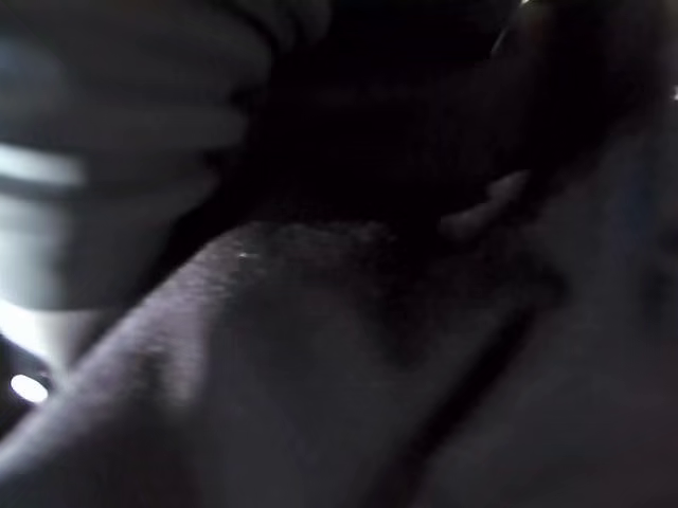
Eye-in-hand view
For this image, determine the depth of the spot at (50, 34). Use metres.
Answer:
approx. 0.066 metres
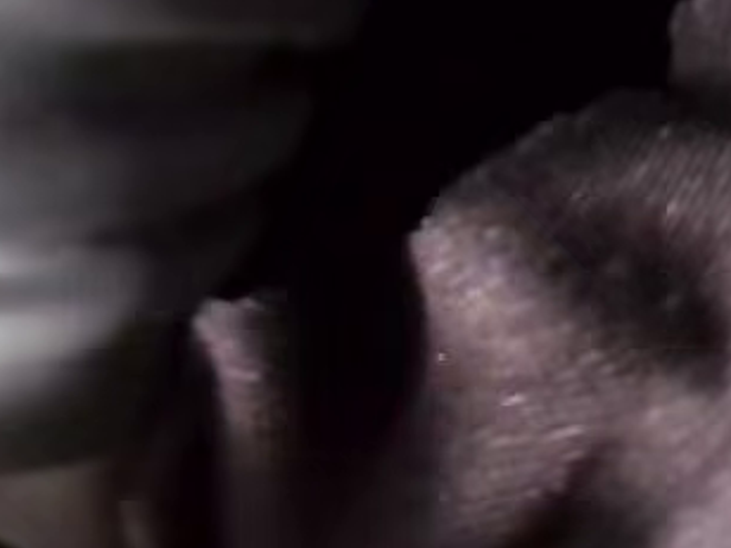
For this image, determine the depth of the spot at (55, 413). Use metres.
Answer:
approx. 0.076 metres
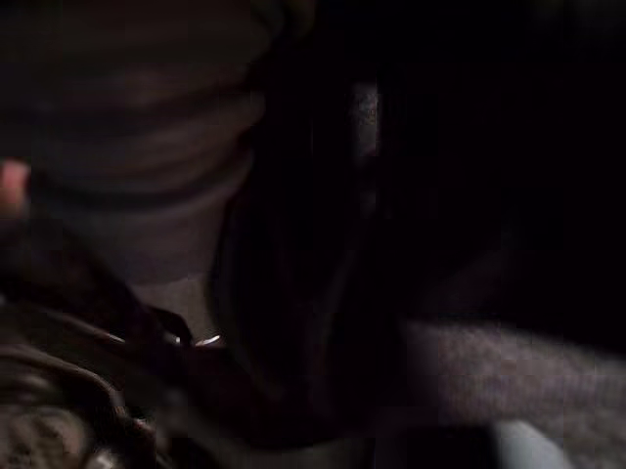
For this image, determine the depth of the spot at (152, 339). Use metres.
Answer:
approx. 0.092 metres
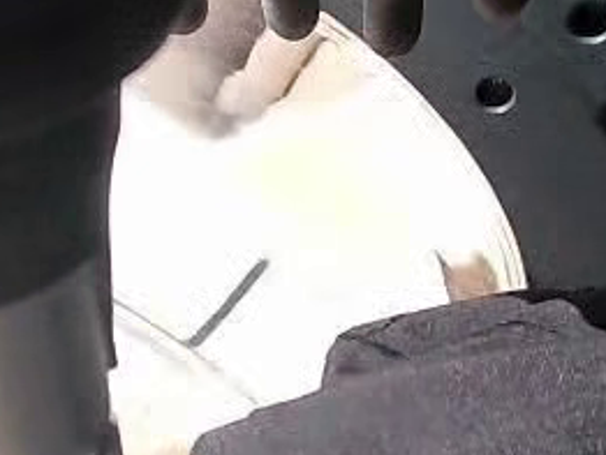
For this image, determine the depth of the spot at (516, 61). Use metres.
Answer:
approx. 0.219 metres
